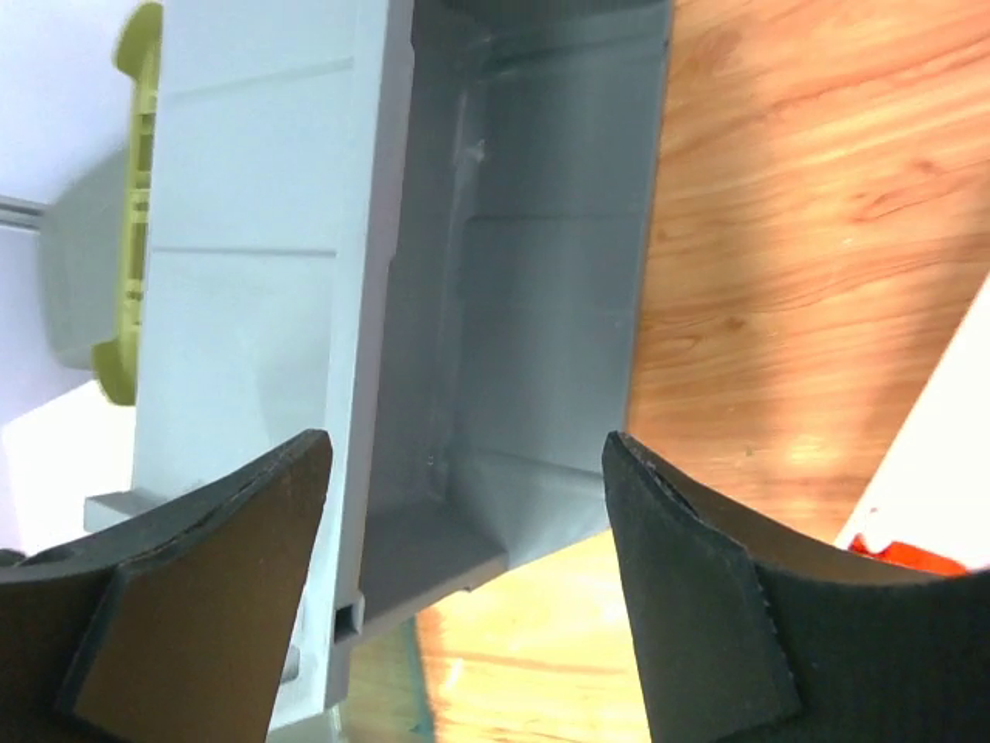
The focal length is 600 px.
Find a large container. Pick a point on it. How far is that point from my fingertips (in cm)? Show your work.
Where the fingertips would meet: pixel (464, 447), depth: about 14.9 cm
Large container: pixel (458, 359), depth: about 49.7 cm
Forward = object depth - fingertip depth = 49.7 - 14.9 = 34.8 cm
Right of the fingertips: about -2.0 cm
Down from the fingertips: about -2.6 cm
Straight-line distance = sqrt(forward^2 + right^2 + down^2) = sqrt(34.8^2 + (-2.0)^2 + (-2.6)^2) = 35.0 cm
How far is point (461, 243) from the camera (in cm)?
49.5
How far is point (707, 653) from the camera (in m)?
0.080
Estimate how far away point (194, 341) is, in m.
0.266
